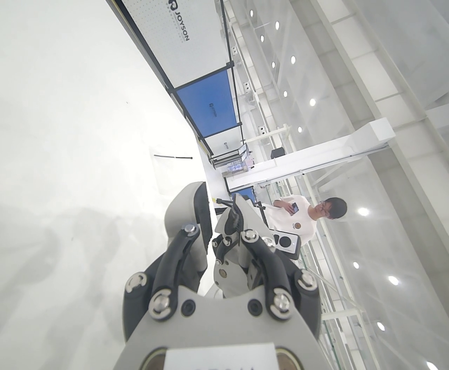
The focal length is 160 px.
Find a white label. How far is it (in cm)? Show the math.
Location: (245, 356)
Endpoints: (166, 356), (275, 356)
Apparent size = 275 − 166 = 109 px
Physical size ≈ 3.3 cm
Depth = focal length × physical size / apparent size = 160 × 3.3 / 109 = 4.8 cm
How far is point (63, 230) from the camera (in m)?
0.125
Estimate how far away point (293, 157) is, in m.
3.270
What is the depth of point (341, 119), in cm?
322.1
